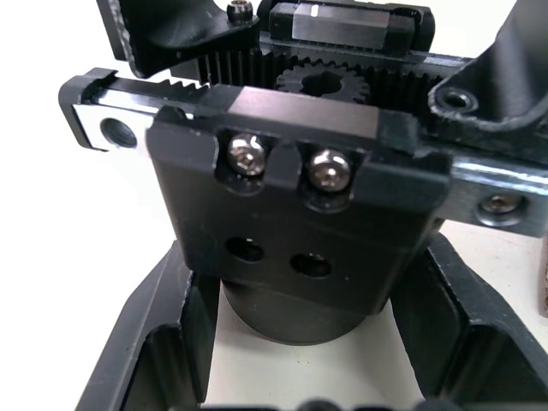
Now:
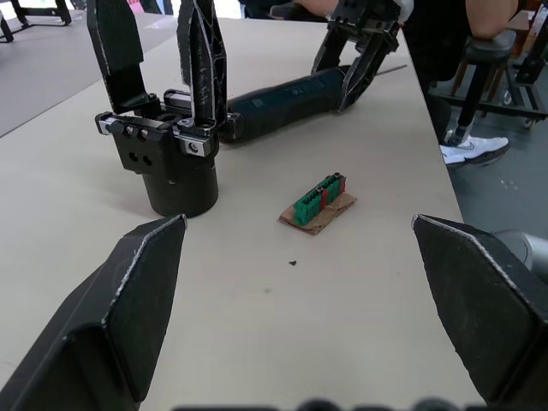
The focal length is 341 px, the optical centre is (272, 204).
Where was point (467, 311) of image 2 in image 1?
on the gripper
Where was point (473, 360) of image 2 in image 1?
on the gripper
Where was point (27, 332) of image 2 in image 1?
out of view
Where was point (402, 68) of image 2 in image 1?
out of view
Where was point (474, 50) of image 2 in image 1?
out of view
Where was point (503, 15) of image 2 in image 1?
out of view
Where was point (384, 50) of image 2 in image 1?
out of view
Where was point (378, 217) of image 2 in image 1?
out of view
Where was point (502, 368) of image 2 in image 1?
on the gripper
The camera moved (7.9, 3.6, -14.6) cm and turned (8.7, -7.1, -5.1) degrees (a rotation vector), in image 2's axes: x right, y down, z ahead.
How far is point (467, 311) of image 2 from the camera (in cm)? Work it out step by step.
Same point in image 1: it moves with the camera, so can't triangulate
Depth ≈ 7.5 cm
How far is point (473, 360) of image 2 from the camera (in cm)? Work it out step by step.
Same point in image 1: it moves with the camera, so can't triangulate
Depth ≈ 7.3 cm
